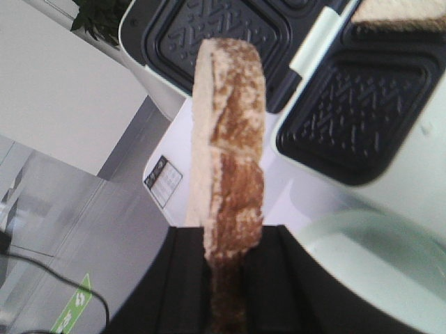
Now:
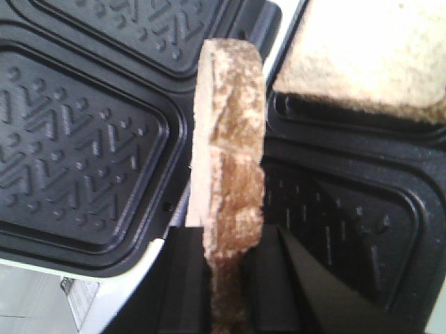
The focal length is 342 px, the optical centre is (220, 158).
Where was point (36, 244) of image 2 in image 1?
hidden
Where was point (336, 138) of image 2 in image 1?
[387, 45]
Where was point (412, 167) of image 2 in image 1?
[425, 53]
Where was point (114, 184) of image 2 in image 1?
hidden
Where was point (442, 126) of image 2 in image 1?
[443, 33]
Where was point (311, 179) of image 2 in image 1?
[367, 68]
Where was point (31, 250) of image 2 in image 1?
hidden
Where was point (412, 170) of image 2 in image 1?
[425, 55]
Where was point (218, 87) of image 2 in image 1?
moved
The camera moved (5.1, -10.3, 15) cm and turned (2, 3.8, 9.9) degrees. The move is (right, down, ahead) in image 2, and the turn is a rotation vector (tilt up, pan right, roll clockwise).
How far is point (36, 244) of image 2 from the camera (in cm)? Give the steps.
Match in image 1: hidden, so can't triangulate
Depth ≈ 20.0 cm
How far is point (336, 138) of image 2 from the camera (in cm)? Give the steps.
Match in image 1: (387, 45)
Lens distortion: small
Corrected for the turn = (387, 45) rotated by (-2, -3.8, -9.9) degrees = (338, 37)
Disparity in y = 37 - 138 = -101 px
Pixels from centre = 37 - 158 = -121 px
Depth = (focal length × move down - pixels from centre × move ahead) / disparity = (342 × (-10.3) - (-121) × 15) / (-101) = (-3522.6 - (-1815)) / (-101) = -1707.6 / (-101) = 16.9 cm
